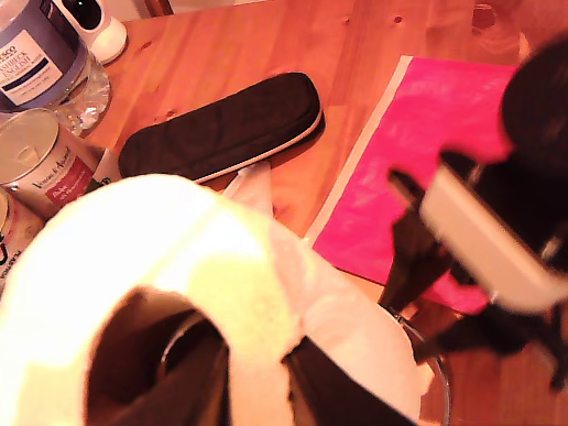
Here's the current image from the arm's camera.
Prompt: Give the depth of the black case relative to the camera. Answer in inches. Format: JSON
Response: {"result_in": 21.5}

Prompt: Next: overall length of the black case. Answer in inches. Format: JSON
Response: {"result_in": 9.2}

